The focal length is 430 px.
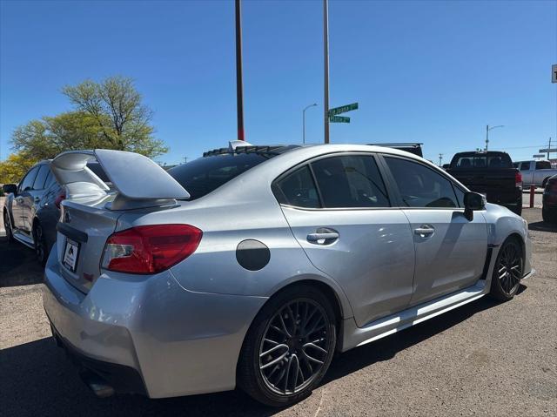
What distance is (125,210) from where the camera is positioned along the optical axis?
2.31m

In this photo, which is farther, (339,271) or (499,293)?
(499,293)

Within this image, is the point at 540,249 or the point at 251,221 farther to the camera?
the point at 540,249

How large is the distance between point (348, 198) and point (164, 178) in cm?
132

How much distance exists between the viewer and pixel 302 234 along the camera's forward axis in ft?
8.52

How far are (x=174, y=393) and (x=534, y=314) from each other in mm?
3657

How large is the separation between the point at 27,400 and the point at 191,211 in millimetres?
1700

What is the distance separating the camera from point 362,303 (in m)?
2.90

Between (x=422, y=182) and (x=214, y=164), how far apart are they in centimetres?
185

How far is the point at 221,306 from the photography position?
2.21 m

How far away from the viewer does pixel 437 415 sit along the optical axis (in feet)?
8.30

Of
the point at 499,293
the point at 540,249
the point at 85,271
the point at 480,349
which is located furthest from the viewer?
the point at 540,249

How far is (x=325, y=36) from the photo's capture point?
15031mm

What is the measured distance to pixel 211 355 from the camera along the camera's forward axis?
2.23 meters

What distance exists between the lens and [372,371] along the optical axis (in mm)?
3082

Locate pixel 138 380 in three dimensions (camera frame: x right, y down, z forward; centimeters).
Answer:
(-69, 85, 210)

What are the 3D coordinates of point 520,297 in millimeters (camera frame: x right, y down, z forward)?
(2695, 987, 4734)

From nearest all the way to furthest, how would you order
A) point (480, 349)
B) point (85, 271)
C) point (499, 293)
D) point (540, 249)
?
point (85, 271) < point (480, 349) < point (499, 293) < point (540, 249)

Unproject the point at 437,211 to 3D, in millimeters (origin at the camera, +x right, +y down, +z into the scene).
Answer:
(1347, 30, 3611)

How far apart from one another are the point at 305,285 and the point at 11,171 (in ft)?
205

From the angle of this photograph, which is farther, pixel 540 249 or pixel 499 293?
pixel 540 249

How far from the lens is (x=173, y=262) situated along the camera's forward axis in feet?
7.04

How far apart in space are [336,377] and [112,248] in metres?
1.79
